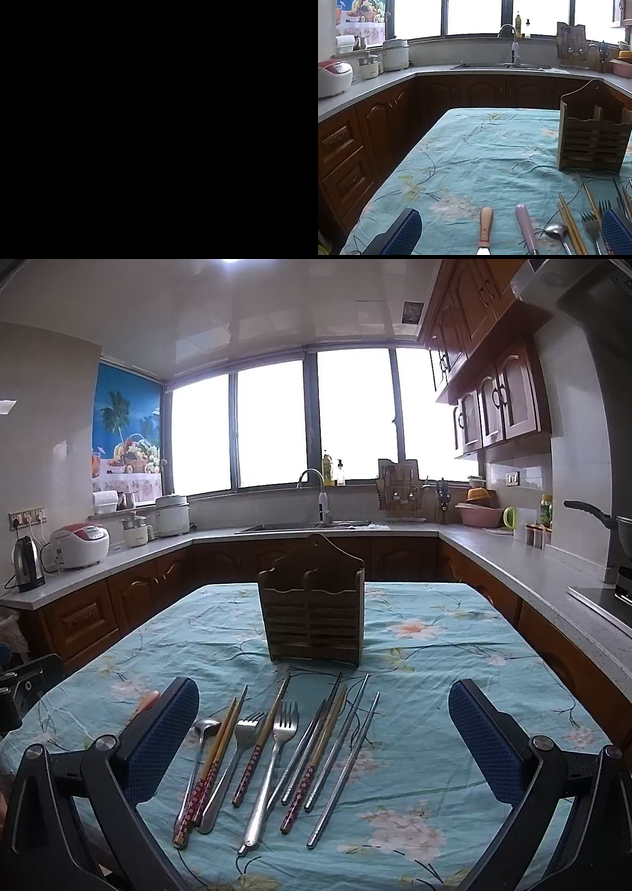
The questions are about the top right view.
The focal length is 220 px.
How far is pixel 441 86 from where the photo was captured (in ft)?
5.475

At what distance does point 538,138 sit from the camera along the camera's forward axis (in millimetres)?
567

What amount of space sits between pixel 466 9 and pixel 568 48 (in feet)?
3.546

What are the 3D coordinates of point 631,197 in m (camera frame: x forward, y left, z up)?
(0.320, -0.280, -0.124)

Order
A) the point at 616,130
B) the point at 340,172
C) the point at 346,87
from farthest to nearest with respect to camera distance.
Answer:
the point at 346,87, the point at 340,172, the point at 616,130

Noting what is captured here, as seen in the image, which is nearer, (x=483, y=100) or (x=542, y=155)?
(x=542, y=155)

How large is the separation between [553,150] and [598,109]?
152 mm

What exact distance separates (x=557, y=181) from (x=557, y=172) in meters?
0.037

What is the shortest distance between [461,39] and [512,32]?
1.649 ft

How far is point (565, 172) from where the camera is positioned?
41.7 centimetres

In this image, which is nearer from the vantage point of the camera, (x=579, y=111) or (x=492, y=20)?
(x=579, y=111)

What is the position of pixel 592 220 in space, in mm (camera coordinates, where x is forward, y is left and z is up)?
(272, -168, -134)

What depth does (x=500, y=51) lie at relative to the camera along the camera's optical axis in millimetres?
2039

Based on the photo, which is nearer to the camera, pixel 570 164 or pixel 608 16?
pixel 570 164

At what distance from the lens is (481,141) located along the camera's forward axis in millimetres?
556

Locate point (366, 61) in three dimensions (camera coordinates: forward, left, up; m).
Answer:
(1.564, 0.864, 0.529)

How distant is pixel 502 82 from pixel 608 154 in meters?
1.223

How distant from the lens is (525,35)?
6.354 ft

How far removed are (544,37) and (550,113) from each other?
1.442 meters

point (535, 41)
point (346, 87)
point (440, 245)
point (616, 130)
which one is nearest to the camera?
point (440, 245)

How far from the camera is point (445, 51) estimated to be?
2188 mm

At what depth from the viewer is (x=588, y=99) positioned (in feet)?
1.422

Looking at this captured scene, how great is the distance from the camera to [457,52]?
2154 mm
